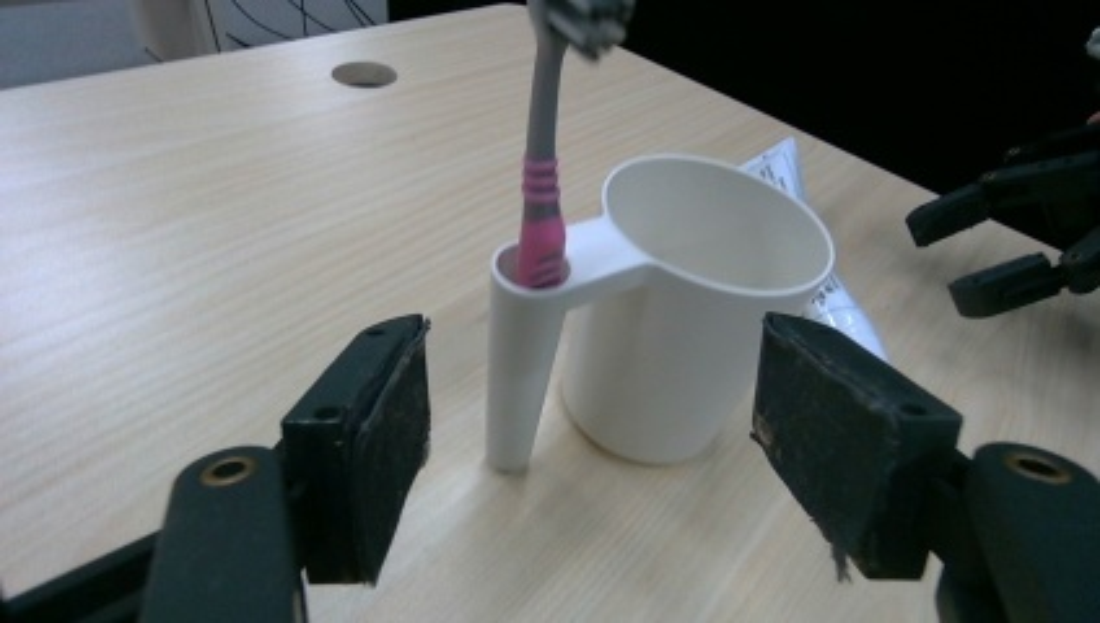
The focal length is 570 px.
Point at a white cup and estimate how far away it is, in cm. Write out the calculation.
Location: (701, 253)
Edges: (660, 154), (660, 463)
Apparent size = 463 - 154 = 309 px
Real size: about 11.7 cm
Distance from the camera = focal length * real size / apparent size = 570 * 11.7 / 309 = 21.6 cm
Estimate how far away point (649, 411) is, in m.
0.201
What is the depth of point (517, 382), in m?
0.172
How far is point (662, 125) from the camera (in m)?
0.450
